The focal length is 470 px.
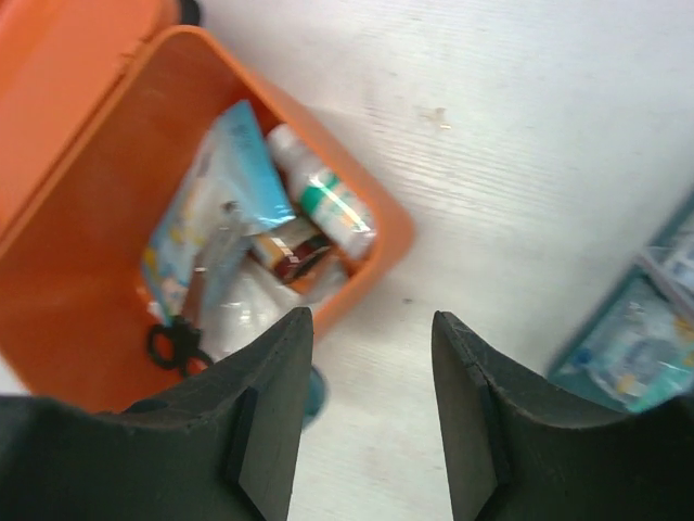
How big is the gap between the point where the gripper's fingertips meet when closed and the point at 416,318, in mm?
189

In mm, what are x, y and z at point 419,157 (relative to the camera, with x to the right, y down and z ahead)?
(50, -71, 324)

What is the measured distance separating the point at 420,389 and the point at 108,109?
0.26m

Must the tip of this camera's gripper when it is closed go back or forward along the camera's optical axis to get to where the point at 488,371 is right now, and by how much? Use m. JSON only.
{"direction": "back", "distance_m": 0.060}

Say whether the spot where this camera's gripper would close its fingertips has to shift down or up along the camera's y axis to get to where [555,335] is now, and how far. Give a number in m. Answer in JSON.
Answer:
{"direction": "down", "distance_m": 0.032}

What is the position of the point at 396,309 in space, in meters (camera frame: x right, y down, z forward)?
(0.036, 0.035, 0.336)

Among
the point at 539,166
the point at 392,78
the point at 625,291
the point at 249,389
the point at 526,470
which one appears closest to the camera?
the point at 526,470

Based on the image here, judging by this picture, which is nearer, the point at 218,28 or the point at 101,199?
the point at 101,199

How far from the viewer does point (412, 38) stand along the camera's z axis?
0.32m

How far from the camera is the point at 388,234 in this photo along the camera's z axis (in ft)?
0.72

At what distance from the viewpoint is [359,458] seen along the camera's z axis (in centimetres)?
35.2

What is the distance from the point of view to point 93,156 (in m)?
0.27

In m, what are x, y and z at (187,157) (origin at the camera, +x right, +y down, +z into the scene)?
(-0.108, -0.070, 0.328)

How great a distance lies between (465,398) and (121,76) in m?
0.24

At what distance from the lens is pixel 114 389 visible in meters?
0.32

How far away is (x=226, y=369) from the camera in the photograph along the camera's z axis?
9.4 centimetres

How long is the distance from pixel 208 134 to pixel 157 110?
1.81 inches

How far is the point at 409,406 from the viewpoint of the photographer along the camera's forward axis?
33.8cm

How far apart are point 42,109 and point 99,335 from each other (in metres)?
0.15

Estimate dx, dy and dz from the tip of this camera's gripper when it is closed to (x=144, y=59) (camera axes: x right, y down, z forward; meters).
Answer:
(-0.107, -0.117, 0.089)

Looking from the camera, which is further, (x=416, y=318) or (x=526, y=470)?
(x=416, y=318)

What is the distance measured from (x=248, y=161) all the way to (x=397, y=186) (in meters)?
0.10

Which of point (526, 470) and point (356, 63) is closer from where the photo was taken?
point (526, 470)

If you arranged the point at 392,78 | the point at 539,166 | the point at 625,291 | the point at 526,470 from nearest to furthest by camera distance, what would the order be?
the point at 526,470 → the point at 625,291 → the point at 539,166 → the point at 392,78

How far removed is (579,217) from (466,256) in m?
0.08

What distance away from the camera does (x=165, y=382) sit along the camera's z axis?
34.6cm

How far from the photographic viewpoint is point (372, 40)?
328 millimetres
